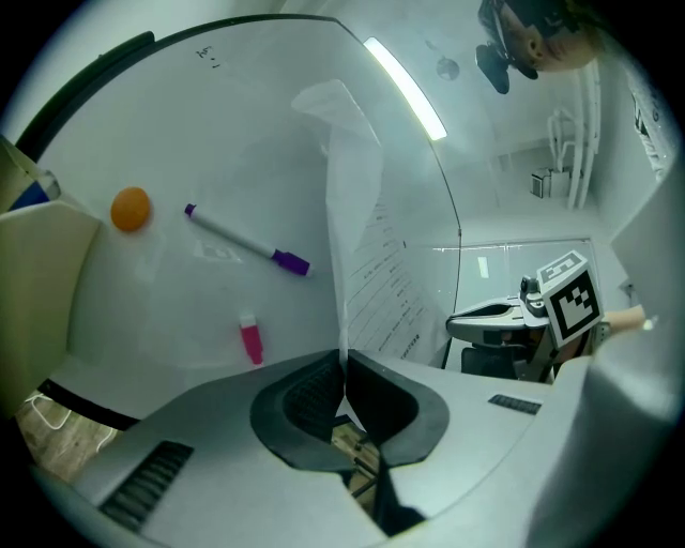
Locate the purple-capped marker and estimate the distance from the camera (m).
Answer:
<247, 242>, 0.12m
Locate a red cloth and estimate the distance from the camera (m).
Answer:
Not in frame.
